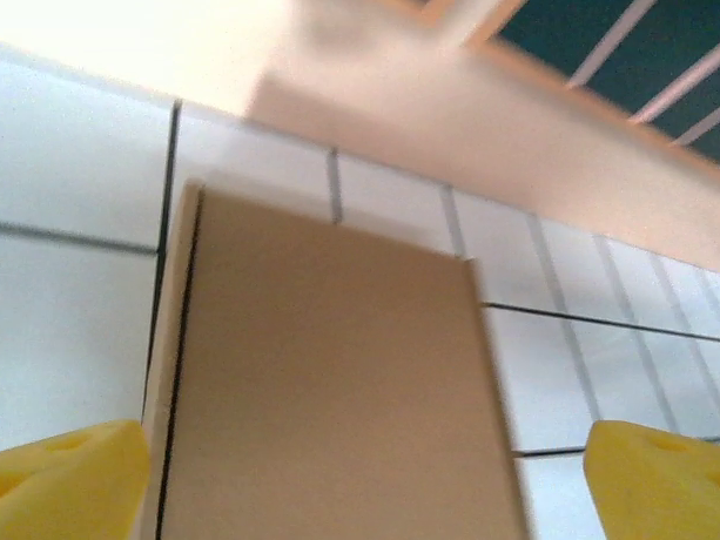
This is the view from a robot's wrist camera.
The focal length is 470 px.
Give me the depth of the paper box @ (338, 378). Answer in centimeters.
~18.1 cm

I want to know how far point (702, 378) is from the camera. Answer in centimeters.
~44.0 cm

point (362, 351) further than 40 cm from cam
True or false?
false

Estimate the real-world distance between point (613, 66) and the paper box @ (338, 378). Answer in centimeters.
~24.8 cm

